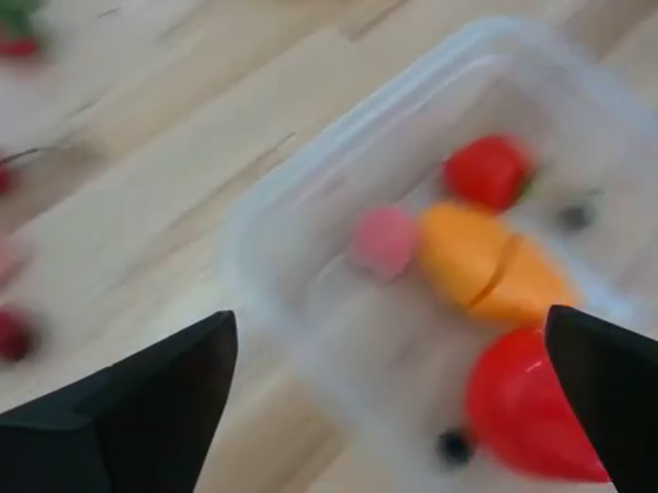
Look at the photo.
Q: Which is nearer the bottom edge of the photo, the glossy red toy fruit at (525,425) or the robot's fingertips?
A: The glossy red toy fruit at (525,425).
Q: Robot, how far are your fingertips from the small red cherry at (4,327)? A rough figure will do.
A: 162 mm.
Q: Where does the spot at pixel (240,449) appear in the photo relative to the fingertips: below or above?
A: Below.
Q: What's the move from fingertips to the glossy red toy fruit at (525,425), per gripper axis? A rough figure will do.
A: Right: 51 mm, down: 53 mm, forward: 27 mm.
